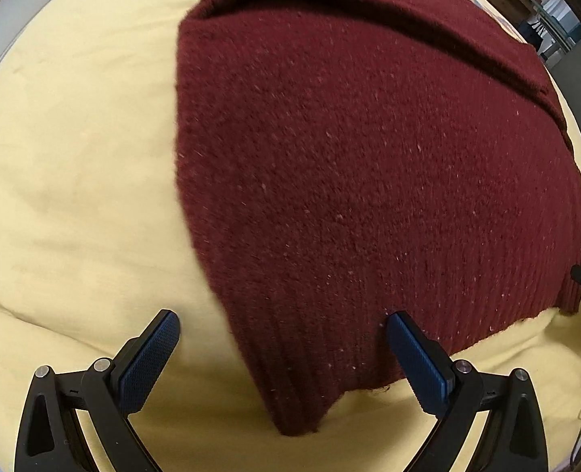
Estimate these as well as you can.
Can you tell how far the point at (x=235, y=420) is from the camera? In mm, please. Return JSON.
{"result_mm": 86}
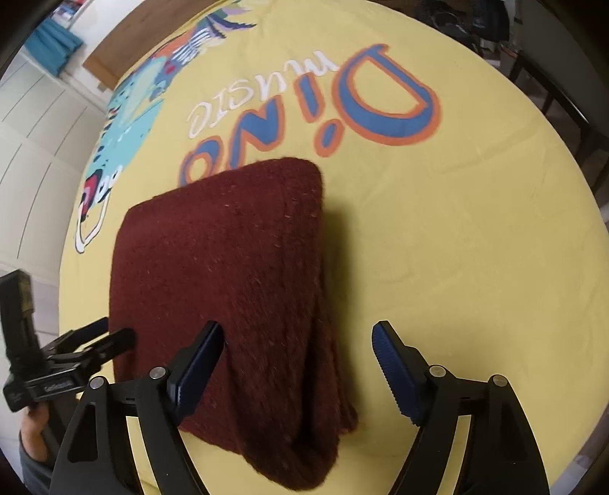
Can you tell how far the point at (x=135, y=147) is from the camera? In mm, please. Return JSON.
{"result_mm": 430}
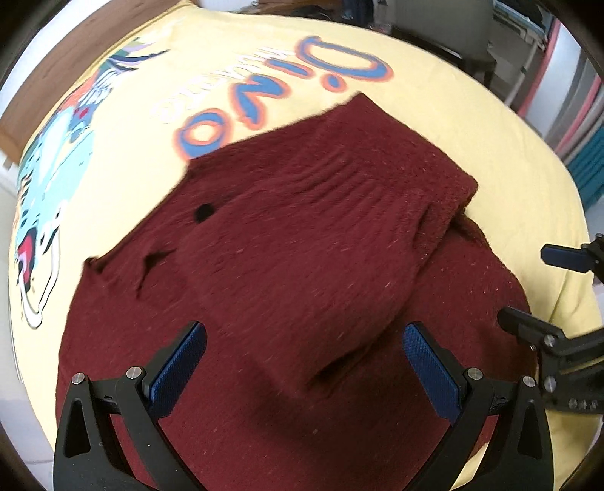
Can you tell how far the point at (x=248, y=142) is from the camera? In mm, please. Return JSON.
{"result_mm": 204}
